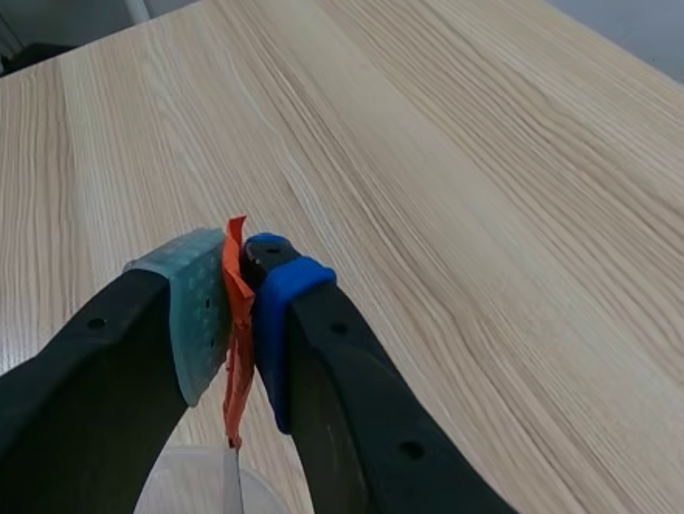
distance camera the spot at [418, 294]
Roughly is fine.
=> ~34 centimetres
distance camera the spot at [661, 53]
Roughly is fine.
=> ~78 centimetres
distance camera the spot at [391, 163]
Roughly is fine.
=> ~41 centimetres
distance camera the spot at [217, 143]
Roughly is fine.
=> ~46 centimetres
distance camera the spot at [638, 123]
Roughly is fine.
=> ~40 centimetres
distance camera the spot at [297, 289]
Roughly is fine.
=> ~10 centimetres
